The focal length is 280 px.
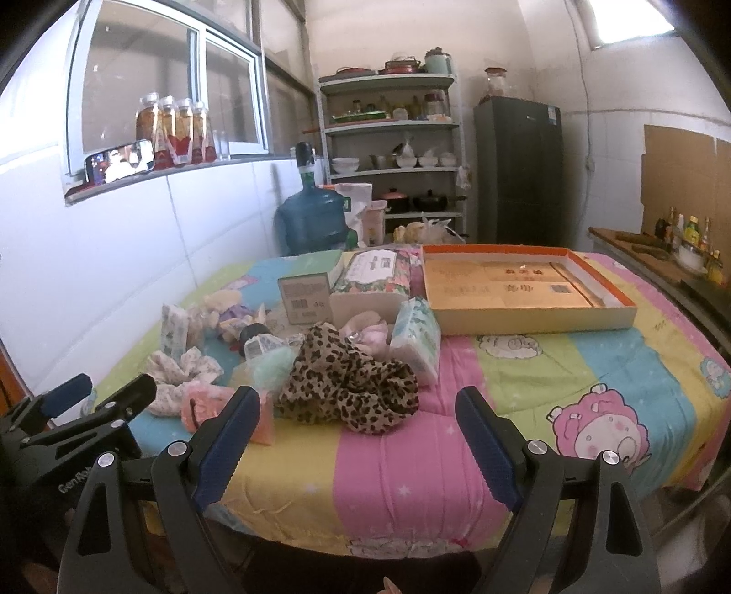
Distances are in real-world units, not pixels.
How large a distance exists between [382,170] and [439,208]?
510 mm

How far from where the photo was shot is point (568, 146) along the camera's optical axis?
1.411 meters

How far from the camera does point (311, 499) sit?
0.546 ft

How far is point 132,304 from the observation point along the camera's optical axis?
1.225 ft

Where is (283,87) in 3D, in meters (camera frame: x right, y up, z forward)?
(-0.531, 1.562, 1.437)

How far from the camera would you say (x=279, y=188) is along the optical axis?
1072mm

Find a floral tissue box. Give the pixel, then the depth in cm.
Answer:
[370,283], 29.9 cm

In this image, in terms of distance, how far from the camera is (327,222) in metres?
1.050

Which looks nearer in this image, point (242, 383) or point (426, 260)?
point (242, 383)

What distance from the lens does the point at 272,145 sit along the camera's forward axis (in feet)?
3.670

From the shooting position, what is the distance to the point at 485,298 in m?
0.353

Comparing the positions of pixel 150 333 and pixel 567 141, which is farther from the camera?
pixel 567 141

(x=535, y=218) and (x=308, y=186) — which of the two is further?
(x=535, y=218)

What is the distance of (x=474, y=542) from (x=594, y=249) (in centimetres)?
134.3

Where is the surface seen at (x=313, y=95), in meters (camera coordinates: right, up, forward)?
(-0.380, 1.772, 1.784)

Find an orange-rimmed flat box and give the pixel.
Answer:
(626, 311)

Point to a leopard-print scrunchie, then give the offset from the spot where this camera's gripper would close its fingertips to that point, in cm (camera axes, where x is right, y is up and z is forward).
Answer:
[352,389], offset (-0.7, -2.3, 8.5)

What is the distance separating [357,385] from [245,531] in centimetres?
25.2

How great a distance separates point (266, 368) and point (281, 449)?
73 millimetres

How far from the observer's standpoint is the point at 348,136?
1952mm

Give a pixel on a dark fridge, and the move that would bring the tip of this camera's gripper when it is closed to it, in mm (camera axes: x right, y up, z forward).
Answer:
(521,169), offset (1091, 1000, 1368)
